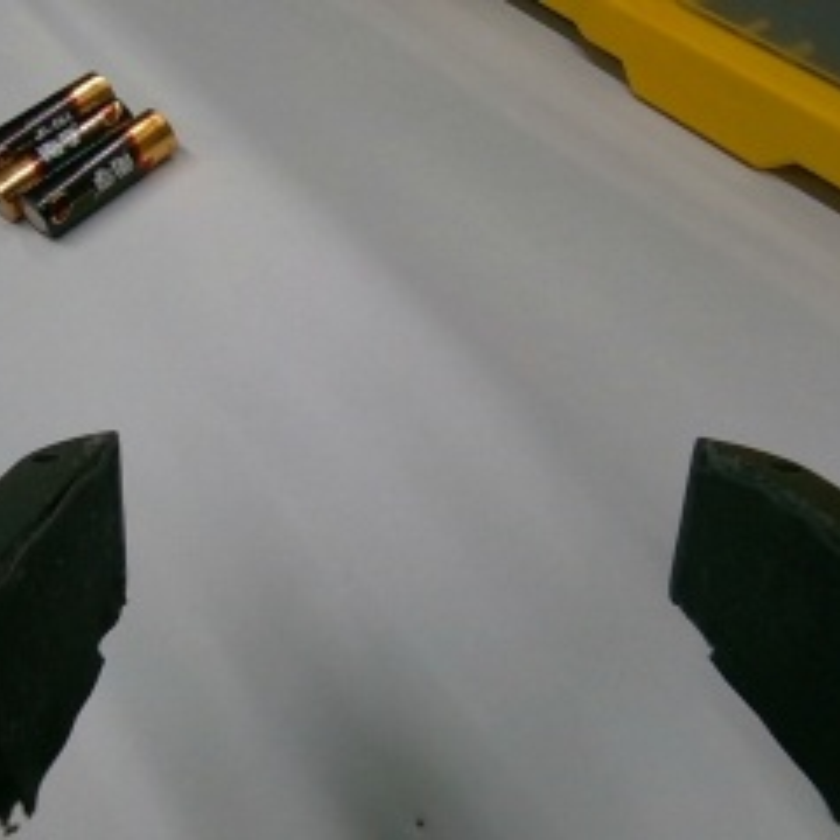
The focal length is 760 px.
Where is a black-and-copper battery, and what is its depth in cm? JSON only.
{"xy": [82, 187], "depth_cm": 21.6}
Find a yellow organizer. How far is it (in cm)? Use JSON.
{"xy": [764, 110], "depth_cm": 21.7}
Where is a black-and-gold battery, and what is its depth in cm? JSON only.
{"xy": [75, 141], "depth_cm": 22.2}
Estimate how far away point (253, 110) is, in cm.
24.8
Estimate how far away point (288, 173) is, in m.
0.231
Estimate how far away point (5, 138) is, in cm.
22.2
